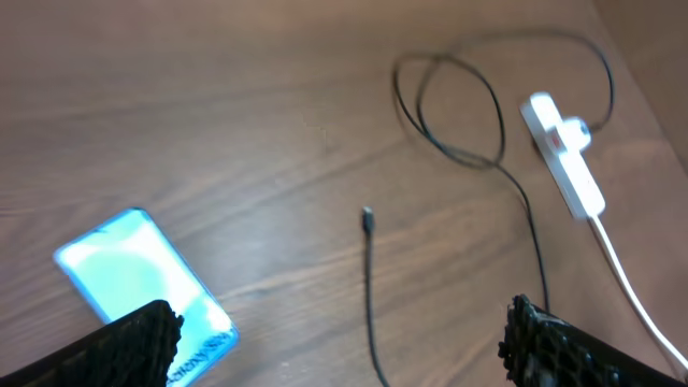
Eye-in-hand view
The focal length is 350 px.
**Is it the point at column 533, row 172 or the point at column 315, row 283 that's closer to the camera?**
The point at column 315, row 283.

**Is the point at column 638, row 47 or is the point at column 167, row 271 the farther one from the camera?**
The point at column 638, row 47.

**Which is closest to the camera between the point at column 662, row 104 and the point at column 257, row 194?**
The point at column 257, row 194.

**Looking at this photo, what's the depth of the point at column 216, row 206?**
Approximately 35.7 centimeters.

